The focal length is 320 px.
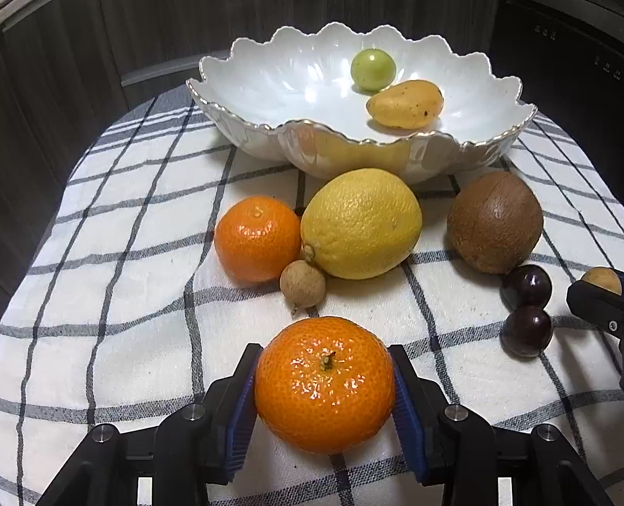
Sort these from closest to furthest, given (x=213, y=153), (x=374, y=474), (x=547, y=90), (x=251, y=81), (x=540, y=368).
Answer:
(x=374, y=474) → (x=540, y=368) → (x=213, y=153) → (x=251, y=81) → (x=547, y=90)

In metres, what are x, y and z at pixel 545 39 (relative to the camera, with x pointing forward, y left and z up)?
(0.432, -0.488, 0.471)

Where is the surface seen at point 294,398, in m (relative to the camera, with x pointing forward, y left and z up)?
(0.084, 0.005, -0.041)

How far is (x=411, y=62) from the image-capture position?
0.312m

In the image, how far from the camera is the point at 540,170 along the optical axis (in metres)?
0.244

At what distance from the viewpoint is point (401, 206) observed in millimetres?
144

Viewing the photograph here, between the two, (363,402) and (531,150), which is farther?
(531,150)

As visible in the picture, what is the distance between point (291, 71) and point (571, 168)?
32.3cm

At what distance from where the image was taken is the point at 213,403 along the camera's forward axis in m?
0.080

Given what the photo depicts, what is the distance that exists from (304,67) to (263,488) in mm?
372

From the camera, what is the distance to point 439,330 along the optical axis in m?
0.150

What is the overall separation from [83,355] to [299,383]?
0.137 meters

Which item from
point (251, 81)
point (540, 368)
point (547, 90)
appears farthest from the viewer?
point (547, 90)

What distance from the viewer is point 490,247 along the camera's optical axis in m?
0.148

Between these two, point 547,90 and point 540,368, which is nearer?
point 540,368

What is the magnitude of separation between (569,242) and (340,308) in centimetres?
18.7

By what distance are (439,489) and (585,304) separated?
4.29 inches

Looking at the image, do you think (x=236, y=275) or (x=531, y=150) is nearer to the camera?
(x=236, y=275)

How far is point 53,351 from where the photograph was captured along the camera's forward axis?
0.140 metres

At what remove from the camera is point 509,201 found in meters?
0.147

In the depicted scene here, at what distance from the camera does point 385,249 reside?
0.465 ft

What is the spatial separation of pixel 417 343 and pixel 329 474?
0.245 ft

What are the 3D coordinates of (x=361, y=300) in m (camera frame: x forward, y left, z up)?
(0.164, -0.026, -0.024)
